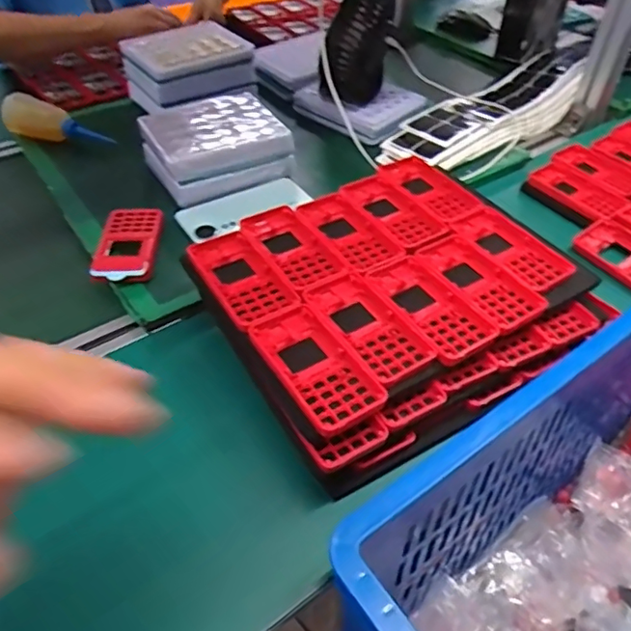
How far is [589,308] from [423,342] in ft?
0.675

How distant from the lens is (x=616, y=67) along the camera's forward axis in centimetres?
82.4

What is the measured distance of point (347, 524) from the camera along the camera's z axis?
374 mm

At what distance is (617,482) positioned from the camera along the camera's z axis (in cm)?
72.7

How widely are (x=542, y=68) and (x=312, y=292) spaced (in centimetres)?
73.2

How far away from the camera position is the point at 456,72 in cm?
115.6

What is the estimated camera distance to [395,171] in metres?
0.665

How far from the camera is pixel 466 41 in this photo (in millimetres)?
1185

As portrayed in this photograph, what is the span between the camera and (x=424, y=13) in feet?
4.519

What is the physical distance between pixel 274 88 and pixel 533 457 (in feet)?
2.203

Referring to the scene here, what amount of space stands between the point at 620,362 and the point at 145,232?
21.05 inches

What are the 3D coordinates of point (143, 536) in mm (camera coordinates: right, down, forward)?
(-129, 166, 415)

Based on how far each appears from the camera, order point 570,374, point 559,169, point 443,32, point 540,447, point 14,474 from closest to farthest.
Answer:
point 14,474 < point 570,374 < point 540,447 < point 559,169 < point 443,32

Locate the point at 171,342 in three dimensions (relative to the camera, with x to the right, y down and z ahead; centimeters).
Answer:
(-14.9, 2.7, 57.3)

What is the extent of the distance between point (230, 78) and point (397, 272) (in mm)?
478

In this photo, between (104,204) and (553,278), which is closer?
(553,278)

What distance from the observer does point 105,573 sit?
39.6 centimetres

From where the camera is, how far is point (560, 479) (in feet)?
2.177

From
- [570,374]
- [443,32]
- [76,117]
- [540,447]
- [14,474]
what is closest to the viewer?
[14,474]

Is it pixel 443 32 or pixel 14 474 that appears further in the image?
pixel 443 32

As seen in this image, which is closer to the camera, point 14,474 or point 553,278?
point 14,474

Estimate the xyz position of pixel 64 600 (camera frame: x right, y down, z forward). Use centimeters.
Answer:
(-17.1, 19.4, 37.8)

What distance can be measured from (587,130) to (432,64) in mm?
377
